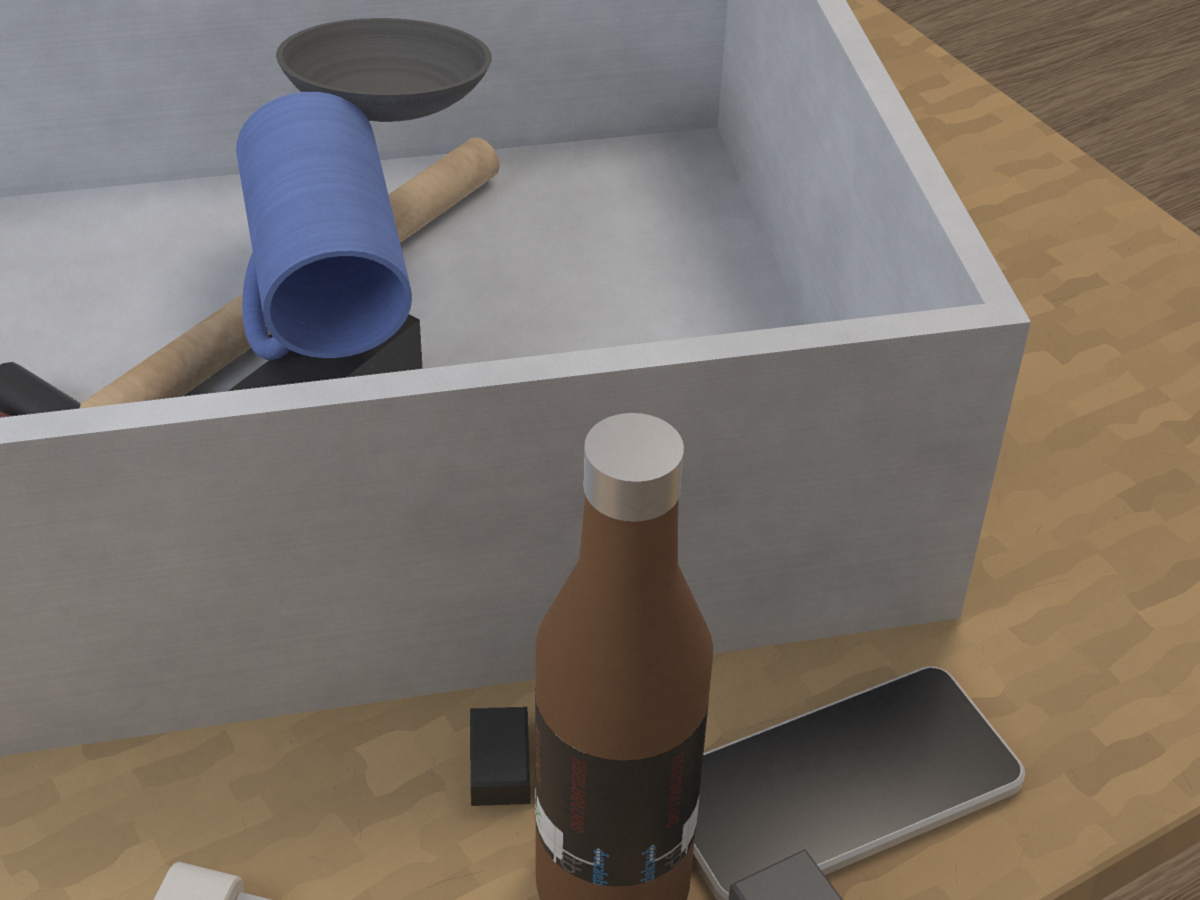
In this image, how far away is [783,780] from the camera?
29.36 inches

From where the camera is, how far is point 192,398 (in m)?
0.66

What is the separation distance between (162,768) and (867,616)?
0.997ft

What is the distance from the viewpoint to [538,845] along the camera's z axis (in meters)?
0.69

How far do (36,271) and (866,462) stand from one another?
47.9 centimetres

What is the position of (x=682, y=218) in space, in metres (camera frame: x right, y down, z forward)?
(0.046, -0.128, 1.025)

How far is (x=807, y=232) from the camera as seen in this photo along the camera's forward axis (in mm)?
935

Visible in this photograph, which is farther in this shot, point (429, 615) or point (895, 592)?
point (895, 592)

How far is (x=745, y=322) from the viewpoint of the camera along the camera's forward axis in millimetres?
961

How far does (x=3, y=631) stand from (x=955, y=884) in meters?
0.38

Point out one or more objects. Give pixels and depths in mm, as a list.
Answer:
- bottle (622, 684): 599 mm
- block (499, 756): 742 mm

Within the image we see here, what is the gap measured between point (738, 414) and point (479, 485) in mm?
102

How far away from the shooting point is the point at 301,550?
2.327 feet

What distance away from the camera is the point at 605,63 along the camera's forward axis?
104.4 cm

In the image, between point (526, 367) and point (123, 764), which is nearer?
point (526, 367)

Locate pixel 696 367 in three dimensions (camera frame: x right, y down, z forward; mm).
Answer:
(36, -30, 685)

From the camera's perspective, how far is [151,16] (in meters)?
0.97

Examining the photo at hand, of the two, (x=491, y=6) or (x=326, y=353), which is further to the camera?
(x=491, y=6)
